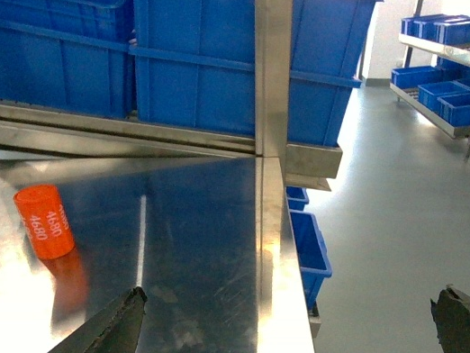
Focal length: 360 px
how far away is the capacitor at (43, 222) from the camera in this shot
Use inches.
approx. 16.9in

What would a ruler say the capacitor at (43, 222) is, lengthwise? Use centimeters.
approx. 9.4cm

